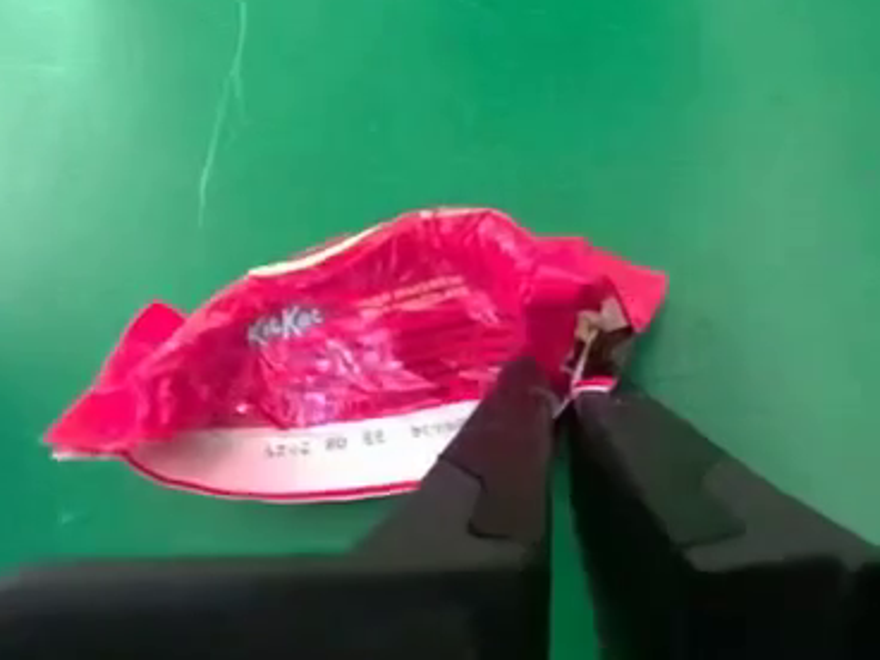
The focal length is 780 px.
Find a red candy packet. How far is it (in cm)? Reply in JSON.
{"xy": [295, 395], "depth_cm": 12.1}
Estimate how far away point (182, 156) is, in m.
0.152
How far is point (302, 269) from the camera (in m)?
0.123
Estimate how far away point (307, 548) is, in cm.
12.1
